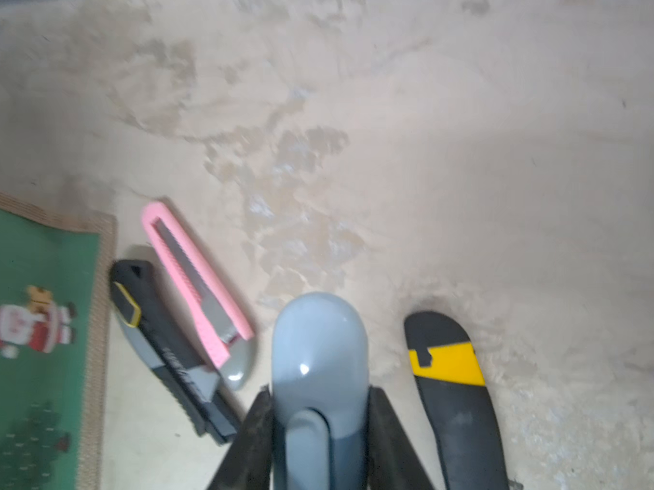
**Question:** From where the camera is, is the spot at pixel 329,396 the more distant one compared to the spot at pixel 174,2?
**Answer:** nope

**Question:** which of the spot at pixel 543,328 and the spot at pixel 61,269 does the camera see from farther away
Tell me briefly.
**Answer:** The spot at pixel 61,269, I'd say.

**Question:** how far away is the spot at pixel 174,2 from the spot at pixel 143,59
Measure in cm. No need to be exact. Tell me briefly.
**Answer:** About 7 centimetres.

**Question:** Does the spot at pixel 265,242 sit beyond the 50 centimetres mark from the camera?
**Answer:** nope

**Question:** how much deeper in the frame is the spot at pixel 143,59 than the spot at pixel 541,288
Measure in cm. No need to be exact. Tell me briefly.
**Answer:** Something like 11 centimetres.

